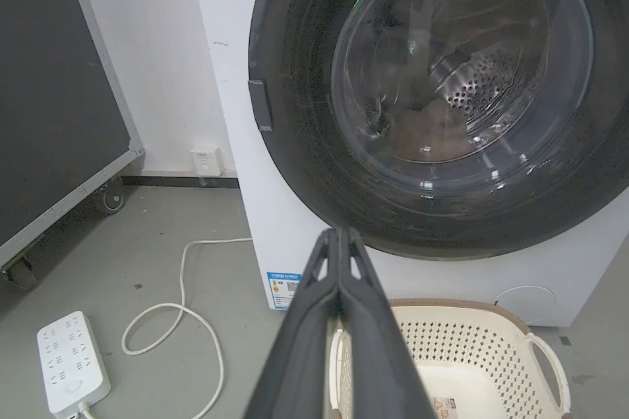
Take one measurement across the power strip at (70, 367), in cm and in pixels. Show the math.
True size: about 10.7 cm
Opposite edges: (43, 377), (100, 358)
Apparent size = sqrt((100 - 43)^2 + (377 - 358)^2) = 60 px
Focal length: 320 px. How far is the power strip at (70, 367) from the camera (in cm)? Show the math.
Distance = focal length * true size / apparent size = 320 * 10.7 / 60 = 57.1 cm
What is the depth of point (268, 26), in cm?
35.2
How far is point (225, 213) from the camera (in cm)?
106.6
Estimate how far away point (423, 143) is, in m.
0.48
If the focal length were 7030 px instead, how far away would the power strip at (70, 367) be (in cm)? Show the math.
Distance = focal length * true size / apparent size = 7030 * 10.7 / 60 = 1253.7 cm
